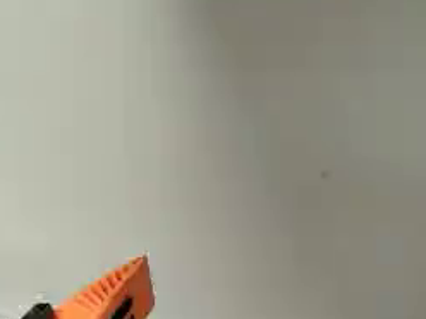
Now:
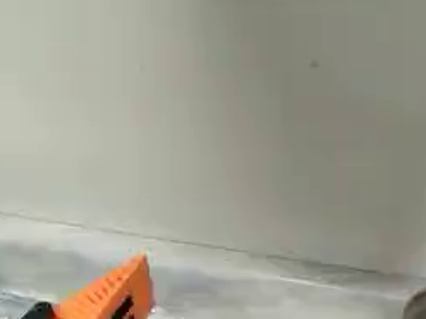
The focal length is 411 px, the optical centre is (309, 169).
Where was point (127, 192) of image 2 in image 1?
hidden
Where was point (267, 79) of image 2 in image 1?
[275, 187]
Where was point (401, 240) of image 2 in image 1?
out of view
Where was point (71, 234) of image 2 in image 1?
out of view
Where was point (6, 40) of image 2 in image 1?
out of view
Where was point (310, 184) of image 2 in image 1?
[319, 296]
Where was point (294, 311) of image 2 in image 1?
out of view
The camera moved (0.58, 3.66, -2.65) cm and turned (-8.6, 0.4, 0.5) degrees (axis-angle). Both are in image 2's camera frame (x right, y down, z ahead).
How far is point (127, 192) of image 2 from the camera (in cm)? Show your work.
Same point in image 1: hidden, so can't triangulate
Estimated depth ≈ 40.3 cm
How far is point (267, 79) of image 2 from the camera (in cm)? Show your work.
Same point in image 1: (275, 187)
Lens distortion: small
With the camera's turn undone = (275, 187) rotated by (8.6, -0.4, -0.5) degrees = (272, 125)
Parallax in y = 125 - 79 = 46 px
Pixels from centre = 125 - 169 = -44 px
Depth = (focal length × move down - pixels from centre × move ahead) / parallax = (411 × 3.66 - (-44) × (-2.65)) / 46 = (1504.26 - 116.6) / 46 = 1387.66 / 46 = 30.2 cm
